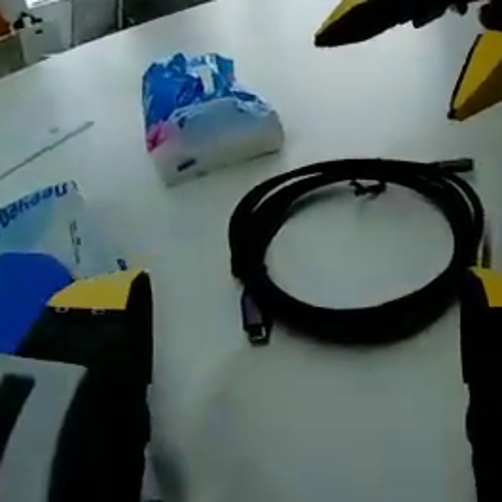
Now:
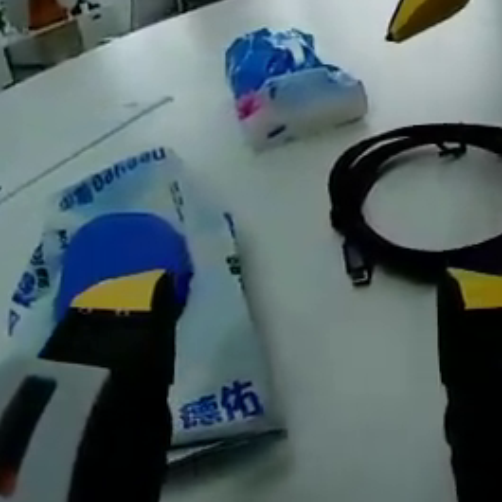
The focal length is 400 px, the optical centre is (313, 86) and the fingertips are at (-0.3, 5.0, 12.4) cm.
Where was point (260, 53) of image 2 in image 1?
[173, 81]
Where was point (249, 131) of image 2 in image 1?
[158, 164]
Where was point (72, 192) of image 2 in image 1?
out of view
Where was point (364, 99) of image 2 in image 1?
[279, 130]
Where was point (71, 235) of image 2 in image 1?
out of view
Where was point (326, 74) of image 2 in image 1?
[237, 104]
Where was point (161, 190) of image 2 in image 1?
[61, 229]
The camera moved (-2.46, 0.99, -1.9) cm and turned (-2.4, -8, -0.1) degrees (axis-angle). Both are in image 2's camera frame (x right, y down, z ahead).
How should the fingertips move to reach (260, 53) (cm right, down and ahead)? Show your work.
Match in image 1: (173, 81)
Lens distortion: too large to triangulate
Depth ≈ 34.3 cm
Right of the camera = (x - centre x) × depth / focal length = (260 - 313) × 34.3 / 400 = -4.5 cm
Down from the camera = (y - centre y) × depth / focal length = (53 - 86) × 34.3 / 400 = -2.8 cm
From the fingertips = (right, down, depth) - fingertips = (-4.5, -2.8, 34.3) - (-0.3, 5.0, 12.4) = (-4.2, -7.8, 21.9) cm
Would closing now pinch that exact spot? no
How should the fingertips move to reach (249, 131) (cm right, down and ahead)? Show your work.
Match in image 1: (158, 164)
Lens distortion: too large to triangulate
Depth ≈ 30.4 cm
Right of the camera ≈ -5.0 cm
Down from the camera ≈ 3.5 cm
From the fingertips = (right, down, depth) - fingertips = (-5.0, 3.5, 30.4) - (-0.3, 5.0, 12.4) = (-4.7, -1.5, 18.0) cm
Would closing now pinch that exact spot? no
